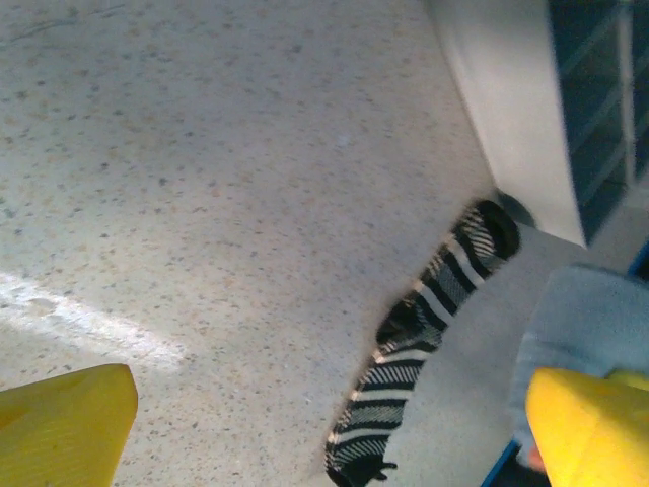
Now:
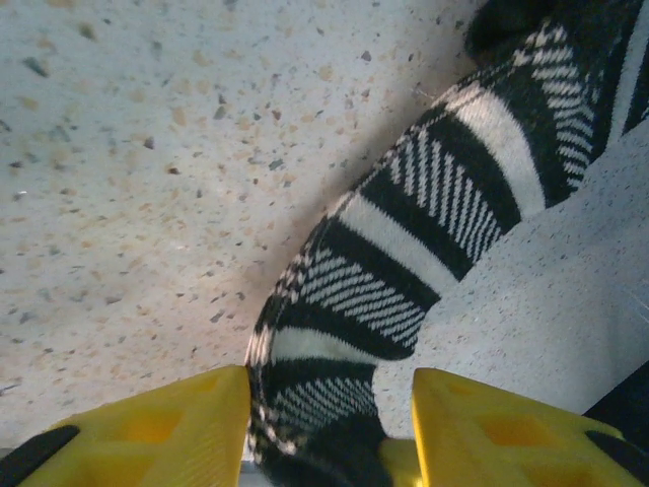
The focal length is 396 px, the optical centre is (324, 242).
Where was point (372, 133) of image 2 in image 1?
[125, 268]
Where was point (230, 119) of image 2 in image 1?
[32, 277]
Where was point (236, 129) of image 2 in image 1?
[37, 281]
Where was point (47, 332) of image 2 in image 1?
out of view
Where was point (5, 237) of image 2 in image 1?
out of view
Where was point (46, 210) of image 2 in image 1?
out of view
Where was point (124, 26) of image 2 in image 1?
out of view
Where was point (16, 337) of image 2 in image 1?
out of view
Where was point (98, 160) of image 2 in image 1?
out of view
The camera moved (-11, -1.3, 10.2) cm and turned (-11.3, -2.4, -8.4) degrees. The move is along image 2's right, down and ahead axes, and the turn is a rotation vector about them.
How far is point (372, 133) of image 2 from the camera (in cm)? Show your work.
In image 1: (125, 268)
Lens distortion: small
Corrected for the turn = (125, 268) rotated by (11.3, 2.4, 8.4) degrees = (147, 162)
Parallax in x = 147 - 372 = -225 px
Pixels from centre = 147 - 324 = -177 px
Depth = (focal length * move right - pixels from centre * move ahead) / parallax = (396 * (-11) - (-177) * 10.2) / (-225) = (-4356 - (-1805.4)) / (-225) = -2550.6 / (-225) = 11.3 cm
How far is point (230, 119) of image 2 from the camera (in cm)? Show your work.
In image 1: (32, 277)
Lens distortion: small
Corrected for the turn = (32, 277) rotated by (11.3, 2.4, 8.4) degrees = (57, 158)
Parallax in x = 57 - 230 = -173 px
Pixels from centre = 57 - 324 = -267 px
Depth = (focal length * move right - pixels from centre * move ahead) / parallax = (396 * (-11) - (-267) * 10.2) / (-173) = (-4356 - (-2723.4)) / (-173) = -1632.6 / (-173) = 9.4 cm
